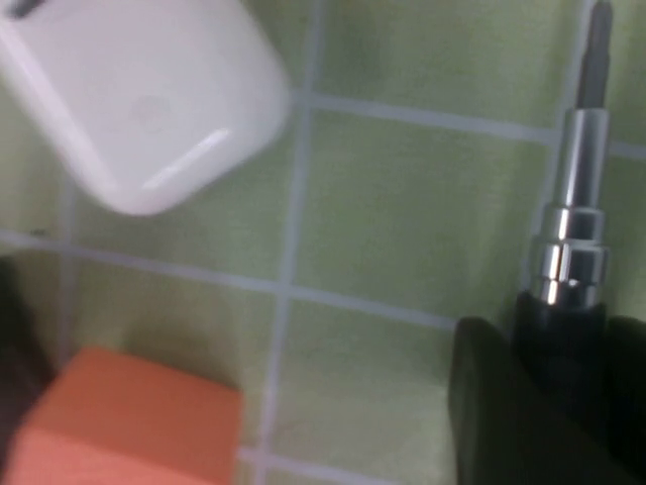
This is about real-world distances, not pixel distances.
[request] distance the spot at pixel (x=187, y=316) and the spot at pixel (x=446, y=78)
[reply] 2.8 in
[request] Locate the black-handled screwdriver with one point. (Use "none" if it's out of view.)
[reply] (x=569, y=252)
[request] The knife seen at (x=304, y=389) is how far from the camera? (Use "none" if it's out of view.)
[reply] none
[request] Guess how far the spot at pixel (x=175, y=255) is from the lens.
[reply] 5.0 in
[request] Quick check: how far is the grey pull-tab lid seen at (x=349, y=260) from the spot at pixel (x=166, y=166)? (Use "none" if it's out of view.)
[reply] none
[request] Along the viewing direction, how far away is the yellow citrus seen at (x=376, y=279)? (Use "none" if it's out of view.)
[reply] none
